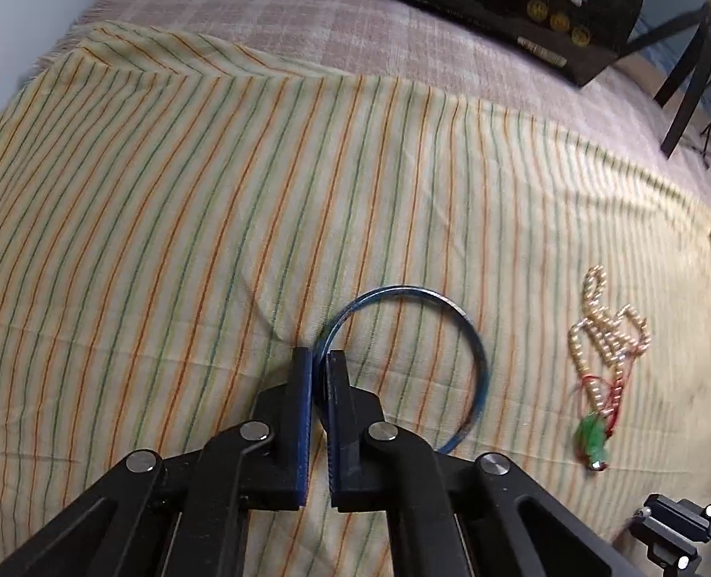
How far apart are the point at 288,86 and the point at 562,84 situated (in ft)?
0.720

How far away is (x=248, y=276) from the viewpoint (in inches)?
5.21

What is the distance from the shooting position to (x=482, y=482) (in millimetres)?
67

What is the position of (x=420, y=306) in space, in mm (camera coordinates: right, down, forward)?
(26, 7, 144)

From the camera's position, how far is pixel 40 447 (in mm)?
96

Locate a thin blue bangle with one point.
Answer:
(477,343)

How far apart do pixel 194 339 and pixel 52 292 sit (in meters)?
0.069

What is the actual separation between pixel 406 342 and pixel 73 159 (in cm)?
17.4

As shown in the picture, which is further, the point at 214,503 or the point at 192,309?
the point at 192,309

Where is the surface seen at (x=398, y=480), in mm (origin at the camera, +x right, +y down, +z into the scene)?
(10, 40, 69)

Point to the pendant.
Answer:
[592, 435]

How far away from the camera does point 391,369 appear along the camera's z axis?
13.5 centimetres

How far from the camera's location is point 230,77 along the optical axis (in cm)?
15.5

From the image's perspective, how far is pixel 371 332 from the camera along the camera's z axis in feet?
0.449

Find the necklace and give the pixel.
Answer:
[603, 332]

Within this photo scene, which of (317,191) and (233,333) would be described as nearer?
(233,333)

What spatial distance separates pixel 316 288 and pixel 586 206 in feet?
0.546

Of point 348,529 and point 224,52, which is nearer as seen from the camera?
point 348,529

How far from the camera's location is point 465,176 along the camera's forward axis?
0.167 m

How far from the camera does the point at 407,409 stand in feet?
0.436

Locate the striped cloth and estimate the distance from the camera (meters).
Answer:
(137, 249), 0.125 meters
